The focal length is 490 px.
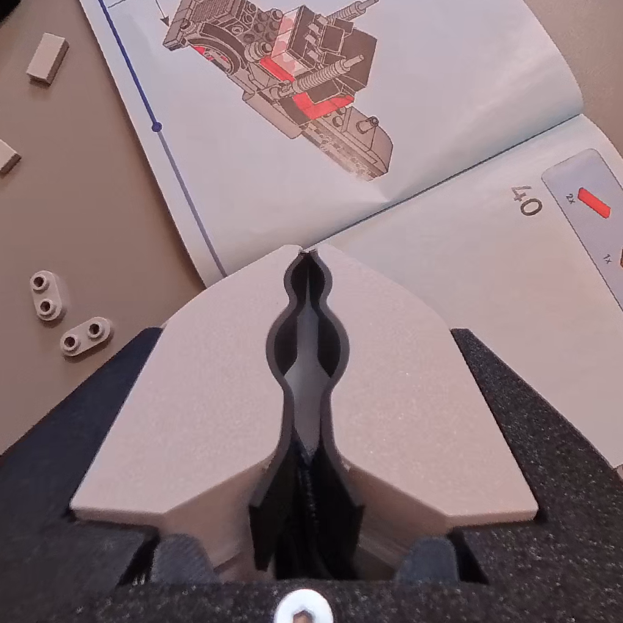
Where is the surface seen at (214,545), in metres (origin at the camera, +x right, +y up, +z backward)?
(-0.014, -0.033, -0.072)

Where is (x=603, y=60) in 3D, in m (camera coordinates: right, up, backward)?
(0.091, 0.078, -0.148)

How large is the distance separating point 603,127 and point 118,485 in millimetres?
160

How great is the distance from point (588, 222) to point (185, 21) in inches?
5.63

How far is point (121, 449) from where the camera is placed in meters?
0.074

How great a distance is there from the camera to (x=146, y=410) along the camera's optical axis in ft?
0.260

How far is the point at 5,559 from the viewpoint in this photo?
6.0cm

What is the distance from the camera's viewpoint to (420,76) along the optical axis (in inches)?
5.94

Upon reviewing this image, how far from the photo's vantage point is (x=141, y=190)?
0.508ft

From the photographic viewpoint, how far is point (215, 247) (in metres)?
0.148

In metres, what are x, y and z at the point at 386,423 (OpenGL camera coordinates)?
(0.012, -0.017, -0.078)

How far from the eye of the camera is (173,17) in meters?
0.160

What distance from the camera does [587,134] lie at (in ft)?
0.476

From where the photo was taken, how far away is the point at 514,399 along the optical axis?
8.3 centimetres
